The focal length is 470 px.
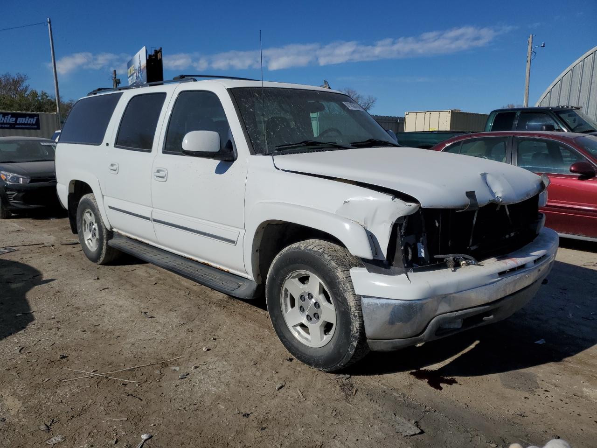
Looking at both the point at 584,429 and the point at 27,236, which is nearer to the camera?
the point at 584,429

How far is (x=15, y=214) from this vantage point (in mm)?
10016

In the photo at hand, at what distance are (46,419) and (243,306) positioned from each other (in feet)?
6.58

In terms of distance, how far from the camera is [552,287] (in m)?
4.94

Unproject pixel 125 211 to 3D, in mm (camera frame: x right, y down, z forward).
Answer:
(-1764, -131, 4832)

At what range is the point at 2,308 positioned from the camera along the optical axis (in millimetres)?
4414

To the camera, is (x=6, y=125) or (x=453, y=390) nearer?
(x=453, y=390)

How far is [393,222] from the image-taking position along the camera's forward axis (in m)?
2.58

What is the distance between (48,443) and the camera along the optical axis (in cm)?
250

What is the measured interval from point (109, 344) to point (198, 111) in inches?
80.9

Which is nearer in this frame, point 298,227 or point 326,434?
point 326,434

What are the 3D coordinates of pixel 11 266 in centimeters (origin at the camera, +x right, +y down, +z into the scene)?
(-350, 51, 577)

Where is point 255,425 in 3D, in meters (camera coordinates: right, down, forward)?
(-0.24, 1.13, 2.66)

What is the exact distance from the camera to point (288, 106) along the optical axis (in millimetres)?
4008

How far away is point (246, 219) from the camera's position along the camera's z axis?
3459 millimetres

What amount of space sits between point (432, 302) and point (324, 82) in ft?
11.0

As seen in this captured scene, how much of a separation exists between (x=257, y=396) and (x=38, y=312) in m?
2.52

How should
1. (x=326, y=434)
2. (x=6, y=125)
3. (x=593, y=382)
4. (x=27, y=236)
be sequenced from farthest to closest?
(x=6, y=125) > (x=27, y=236) > (x=593, y=382) > (x=326, y=434)

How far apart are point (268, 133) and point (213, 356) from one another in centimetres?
173

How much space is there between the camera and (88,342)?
3.69 m

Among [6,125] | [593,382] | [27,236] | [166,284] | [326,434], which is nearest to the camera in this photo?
[326,434]

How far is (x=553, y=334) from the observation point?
3.86 m

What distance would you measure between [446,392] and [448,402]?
12cm
